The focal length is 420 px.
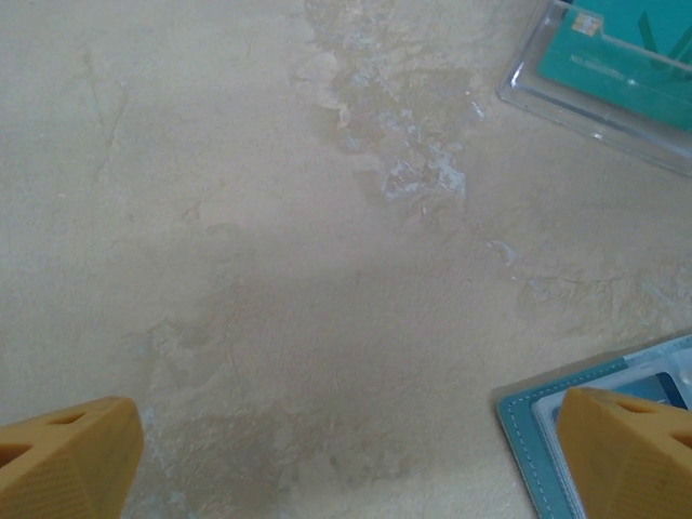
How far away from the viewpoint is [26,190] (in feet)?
0.649

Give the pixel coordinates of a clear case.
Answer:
(540, 95)

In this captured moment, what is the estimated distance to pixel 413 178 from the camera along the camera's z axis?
0.205 m

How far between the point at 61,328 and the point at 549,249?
0.219m

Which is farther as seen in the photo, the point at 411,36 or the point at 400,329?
the point at 411,36

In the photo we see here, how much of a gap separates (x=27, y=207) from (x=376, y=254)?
6.48 inches

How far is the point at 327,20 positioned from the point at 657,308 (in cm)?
22.3

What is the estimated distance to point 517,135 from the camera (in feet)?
0.704

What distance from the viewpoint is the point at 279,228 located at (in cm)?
19.5

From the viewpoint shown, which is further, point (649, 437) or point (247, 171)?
point (247, 171)

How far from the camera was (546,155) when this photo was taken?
21.1cm

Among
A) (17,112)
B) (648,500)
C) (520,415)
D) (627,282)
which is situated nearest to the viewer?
(648,500)

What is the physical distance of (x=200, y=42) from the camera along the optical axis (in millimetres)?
230

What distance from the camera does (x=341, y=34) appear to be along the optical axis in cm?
23.4

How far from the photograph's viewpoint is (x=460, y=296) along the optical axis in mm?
186

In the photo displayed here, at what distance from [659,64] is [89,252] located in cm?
27.8

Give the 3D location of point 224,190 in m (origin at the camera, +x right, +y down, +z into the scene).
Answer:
(-0.056, -0.031, 0.200)

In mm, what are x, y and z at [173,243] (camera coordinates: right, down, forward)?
(-76, -6, 191)
